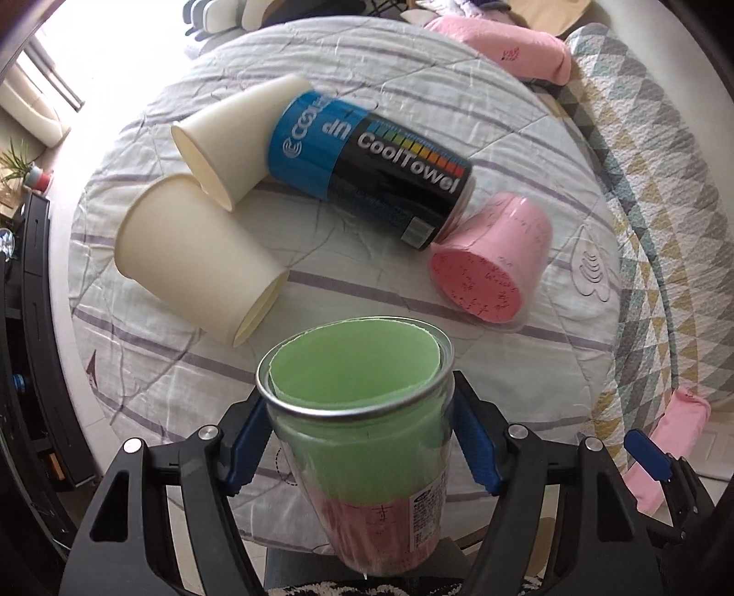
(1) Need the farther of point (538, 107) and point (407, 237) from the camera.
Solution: Point (538, 107).
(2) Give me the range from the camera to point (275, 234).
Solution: 6.9 inches.
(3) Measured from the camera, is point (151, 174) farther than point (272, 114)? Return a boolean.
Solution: True
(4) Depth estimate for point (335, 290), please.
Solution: 6.8 inches.
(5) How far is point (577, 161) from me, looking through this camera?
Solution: 8.2 inches.
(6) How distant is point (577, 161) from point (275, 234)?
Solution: 12.3 inches.
